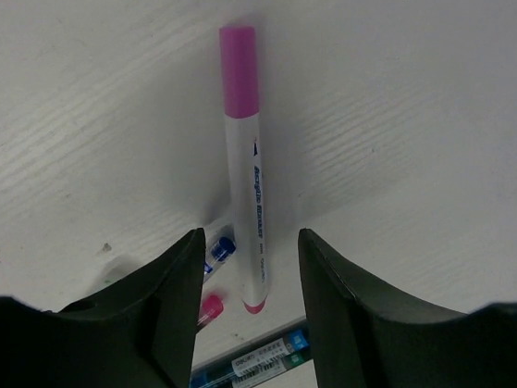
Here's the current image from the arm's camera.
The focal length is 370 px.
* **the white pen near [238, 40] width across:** 12 mm
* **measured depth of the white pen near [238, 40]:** 120 mm
